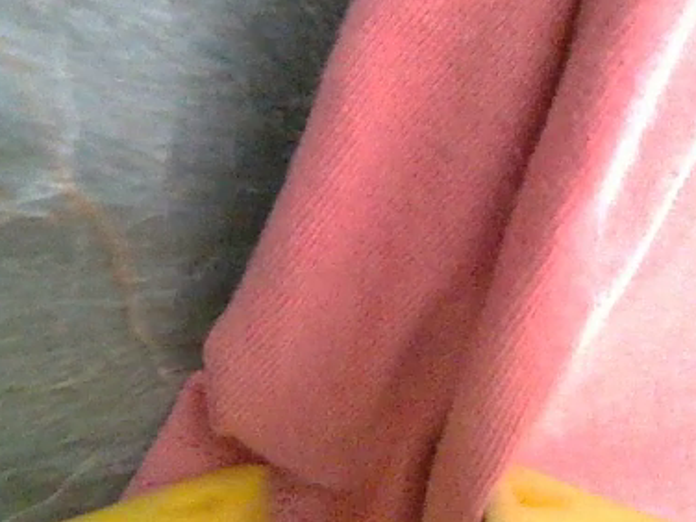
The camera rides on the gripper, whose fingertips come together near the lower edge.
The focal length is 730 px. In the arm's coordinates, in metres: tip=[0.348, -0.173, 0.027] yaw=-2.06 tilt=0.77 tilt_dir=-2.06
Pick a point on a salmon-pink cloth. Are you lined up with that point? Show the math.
Salmon-pink cloth: at (621, 163)
Spot straight below the gripper: (364, 500)
Offset right in the picture ≈ 0.027 m
Offset up in the picture ≈ 0.043 m
Picture right, in the arm's axes = (cos(yaw), sin(yaw)) = (cos(-2.06), sin(-2.06)) = (-0.470, -0.883)
Picture up, in the arm's axes = (-sin(yaw), cos(yaw)) = (0.883, -0.470)
Move = offset right * picture right + offset up * picture up = 0.027 * (-0.470, -0.883) + 0.043 * (0.883, -0.470) = (0.025, -0.044) m
Target = tip + move = (0.348, -0.173) + (0.025, -0.044) = (0.373, -0.217) m
Length of the move = sqrt(0.025^2 + (-0.044)^2) = 0.051 m
Lined up (within 0.02 m)? 0.051 >= 0.02, so no
